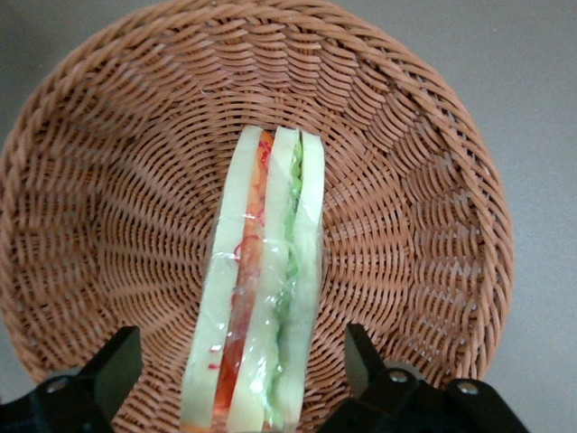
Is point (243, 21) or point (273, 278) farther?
point (243, 21)

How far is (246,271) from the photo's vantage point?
14.4cm

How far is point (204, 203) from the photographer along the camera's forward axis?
23.3 centimetres

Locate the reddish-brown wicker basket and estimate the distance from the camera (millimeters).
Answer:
(424, 163), 195 millimeters

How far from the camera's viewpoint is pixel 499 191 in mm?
172

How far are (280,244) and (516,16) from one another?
0.674 feet

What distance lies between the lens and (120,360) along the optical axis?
0.129m

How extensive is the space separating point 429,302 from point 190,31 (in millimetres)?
203

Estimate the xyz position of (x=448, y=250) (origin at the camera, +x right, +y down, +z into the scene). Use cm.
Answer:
(9.1, 1.9, 19.7)

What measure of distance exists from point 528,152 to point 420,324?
130 millimetres

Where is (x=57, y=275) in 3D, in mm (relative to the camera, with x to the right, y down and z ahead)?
(-151, 38, 229)

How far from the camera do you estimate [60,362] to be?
224mm

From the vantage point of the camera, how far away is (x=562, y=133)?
0.219 metres

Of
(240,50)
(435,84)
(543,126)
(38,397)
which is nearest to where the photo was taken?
(38,397)

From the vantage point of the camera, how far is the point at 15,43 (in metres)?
0.243

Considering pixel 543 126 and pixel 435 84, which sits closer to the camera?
pixel 435 84

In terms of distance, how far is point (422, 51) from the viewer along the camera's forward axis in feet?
0.725

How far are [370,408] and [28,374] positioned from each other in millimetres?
226
